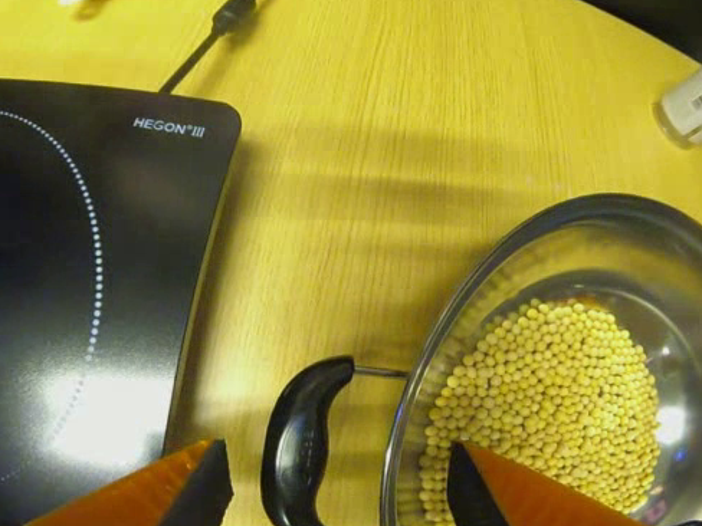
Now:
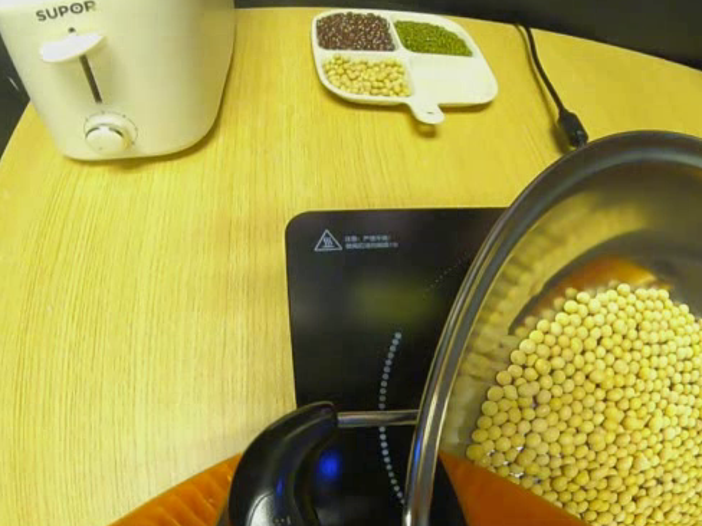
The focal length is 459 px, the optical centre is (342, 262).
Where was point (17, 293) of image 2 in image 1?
hidden
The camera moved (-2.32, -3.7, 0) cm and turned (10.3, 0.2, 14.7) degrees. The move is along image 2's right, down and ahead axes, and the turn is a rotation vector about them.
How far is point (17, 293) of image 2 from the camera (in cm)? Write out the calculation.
In image 1: hidden, so can't triangulate
Estimated depth ~ 23.2 cm
